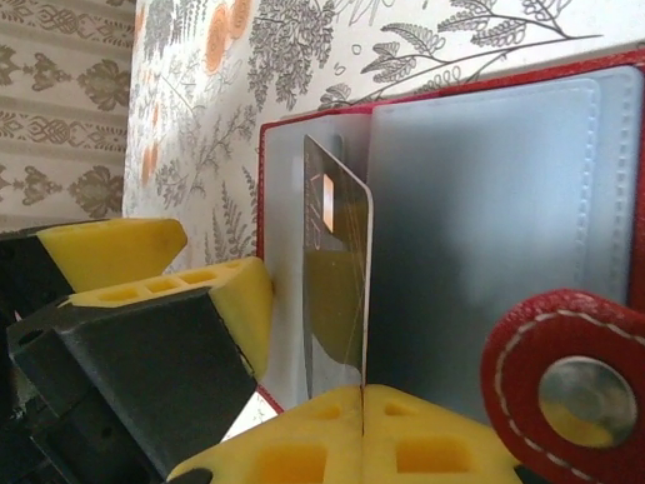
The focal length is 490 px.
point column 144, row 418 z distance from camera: 132 mm
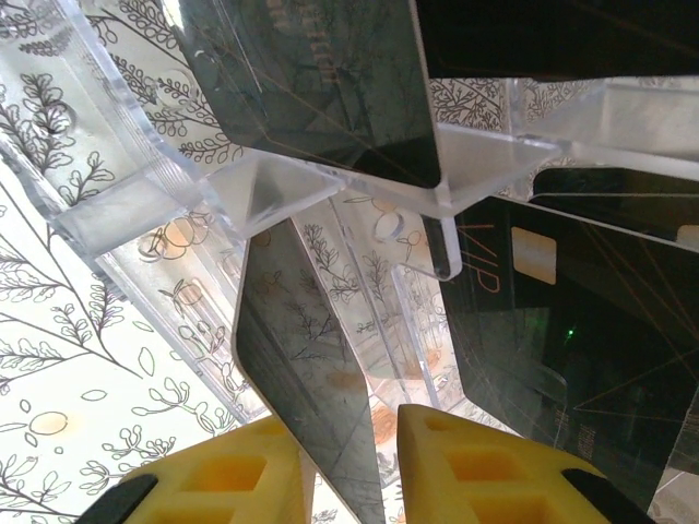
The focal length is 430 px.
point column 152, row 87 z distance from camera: 97 mm
